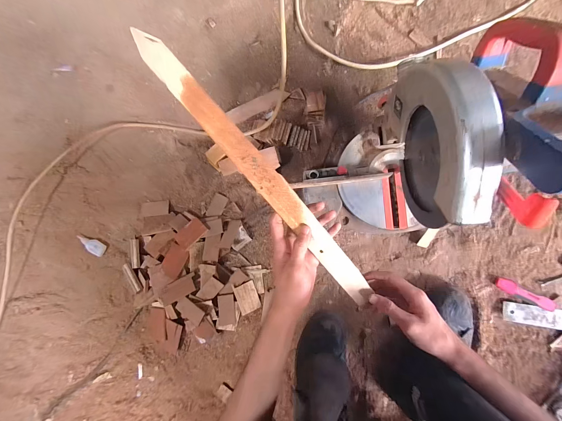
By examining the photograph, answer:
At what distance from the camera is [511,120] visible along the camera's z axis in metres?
0.224

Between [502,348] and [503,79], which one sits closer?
[503,79]

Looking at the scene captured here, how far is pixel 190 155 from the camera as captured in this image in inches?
24.72

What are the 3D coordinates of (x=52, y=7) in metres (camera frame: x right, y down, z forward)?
(-0.651, -0.578, 0.691)

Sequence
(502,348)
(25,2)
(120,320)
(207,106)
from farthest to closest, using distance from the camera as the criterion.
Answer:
1. (25,2)
2. (120,320)
3. (502,348)
4. (207,106)

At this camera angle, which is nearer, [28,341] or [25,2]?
[28,341]

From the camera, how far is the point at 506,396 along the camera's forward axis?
29.5 centimetres

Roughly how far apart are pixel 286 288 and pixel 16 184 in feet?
2.693

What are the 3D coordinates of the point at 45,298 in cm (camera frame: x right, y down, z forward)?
(-64.7, 24.1, 66.6)

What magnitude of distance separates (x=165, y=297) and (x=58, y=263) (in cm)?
36.1

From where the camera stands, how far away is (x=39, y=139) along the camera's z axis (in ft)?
2.245

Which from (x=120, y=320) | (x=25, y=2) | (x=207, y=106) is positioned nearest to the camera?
(x=207, y=106)

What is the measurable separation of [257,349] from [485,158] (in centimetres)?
35.6

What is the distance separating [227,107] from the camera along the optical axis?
0.622 metres

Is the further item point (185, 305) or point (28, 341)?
point (28, 341)

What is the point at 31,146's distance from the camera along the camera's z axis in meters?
0.682

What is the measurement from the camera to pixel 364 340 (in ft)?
1.805

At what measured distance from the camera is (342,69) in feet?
1.904

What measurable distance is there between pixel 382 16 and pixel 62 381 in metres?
1.237

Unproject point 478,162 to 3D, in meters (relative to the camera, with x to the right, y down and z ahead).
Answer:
(0.187, -0.045, 0.229)

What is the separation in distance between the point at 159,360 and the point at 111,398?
0.172 metres

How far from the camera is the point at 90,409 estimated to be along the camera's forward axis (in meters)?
0.641

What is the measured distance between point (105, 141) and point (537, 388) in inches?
44.09
